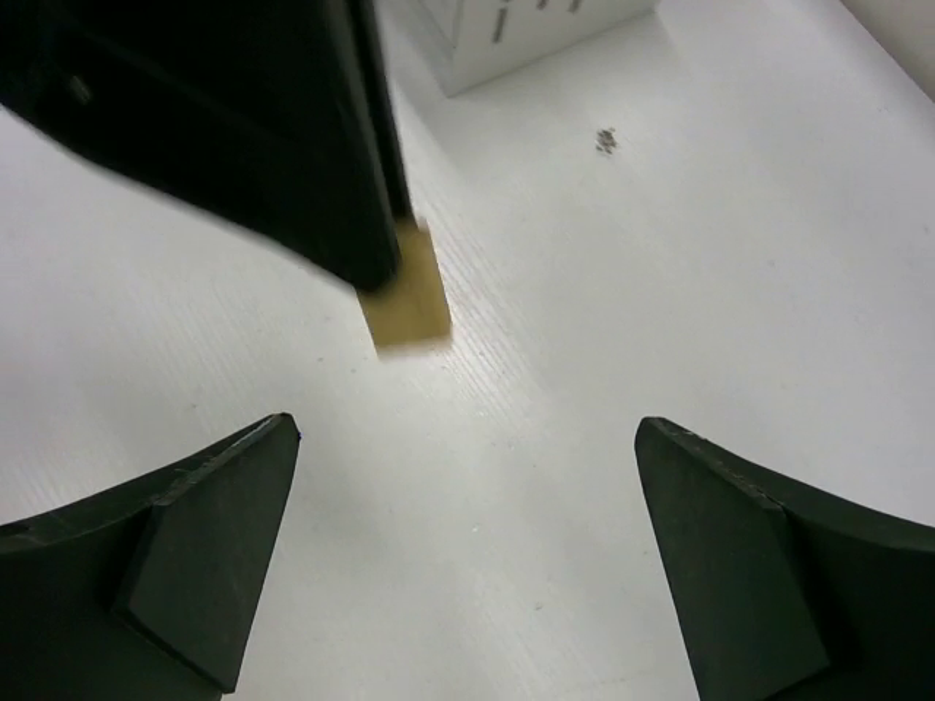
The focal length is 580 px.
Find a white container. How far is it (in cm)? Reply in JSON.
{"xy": [475, 40], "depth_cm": 35.4}
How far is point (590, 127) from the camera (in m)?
0.399
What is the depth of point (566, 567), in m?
0.315
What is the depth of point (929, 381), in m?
0.373
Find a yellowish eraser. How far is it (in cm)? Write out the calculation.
Location: (406, 314)
Opposite edges: (358, 297), (440, 277)
Size in the image = √((440 − 358)² + (297 − 277)²) = 84 px
True size ≈ 2.4 cm
Depth = focal length × true size / size in the image = 580 × 2.4 / 84 = 16.6 cm
